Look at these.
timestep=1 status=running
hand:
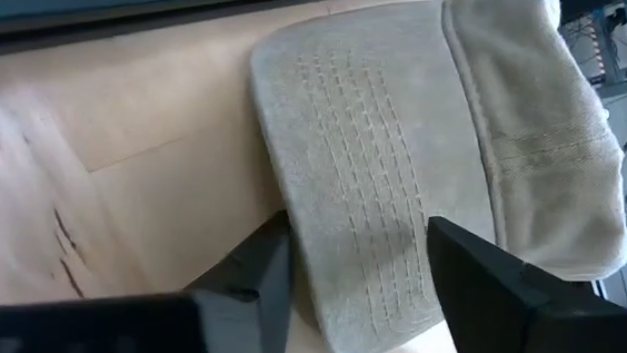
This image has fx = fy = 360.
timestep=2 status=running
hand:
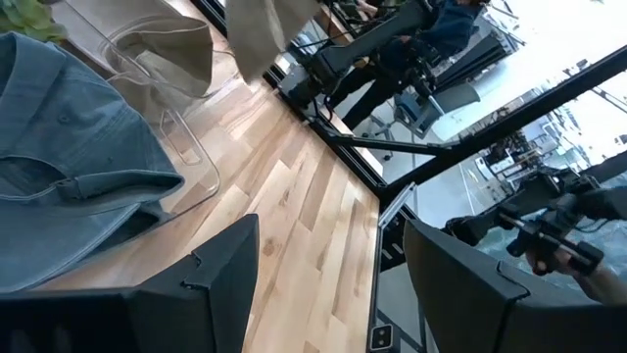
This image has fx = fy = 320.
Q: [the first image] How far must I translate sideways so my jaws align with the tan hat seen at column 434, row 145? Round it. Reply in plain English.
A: The side offset from the fingertips to the tan hat seen at column 434, row 145 works out to 2 centimeters to the right.
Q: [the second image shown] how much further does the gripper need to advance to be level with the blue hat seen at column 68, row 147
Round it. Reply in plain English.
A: Projected onto the approach axis, the distance from the fingertips to the blue hat seen at column 68, row 147 comes to 19 centimeters.
